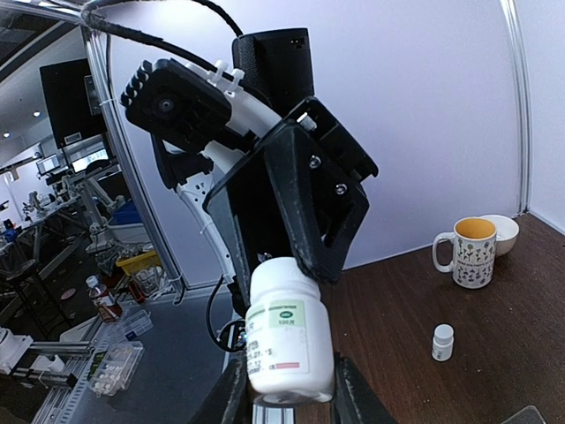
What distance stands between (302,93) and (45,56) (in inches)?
153.90

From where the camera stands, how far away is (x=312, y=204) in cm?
12.8

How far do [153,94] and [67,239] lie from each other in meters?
4.57

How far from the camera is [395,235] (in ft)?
2.39

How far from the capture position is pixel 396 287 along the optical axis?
58.3 cm

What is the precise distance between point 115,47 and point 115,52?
1.3 centimetres

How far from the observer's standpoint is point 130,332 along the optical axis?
2.009 feet

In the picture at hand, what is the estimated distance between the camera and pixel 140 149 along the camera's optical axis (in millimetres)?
640

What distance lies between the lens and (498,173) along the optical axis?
0.68 m

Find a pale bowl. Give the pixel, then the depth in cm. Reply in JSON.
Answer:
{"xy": [505, 231], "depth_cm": 53.3}

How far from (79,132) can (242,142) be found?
730 mm

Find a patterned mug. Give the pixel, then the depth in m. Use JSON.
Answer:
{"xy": [472, 252], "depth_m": 0.467}

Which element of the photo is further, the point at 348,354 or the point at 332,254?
the point at 348,354

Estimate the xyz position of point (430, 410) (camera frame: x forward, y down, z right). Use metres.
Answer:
(0.319, 0.279, 0.200)

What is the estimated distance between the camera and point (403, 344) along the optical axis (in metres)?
0.45

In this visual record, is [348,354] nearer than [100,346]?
Yes

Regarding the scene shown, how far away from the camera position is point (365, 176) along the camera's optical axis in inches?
7.25

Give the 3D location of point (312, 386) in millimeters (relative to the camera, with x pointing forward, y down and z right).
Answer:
(72, 48, 7)

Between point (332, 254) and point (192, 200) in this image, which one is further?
point (192, 200)
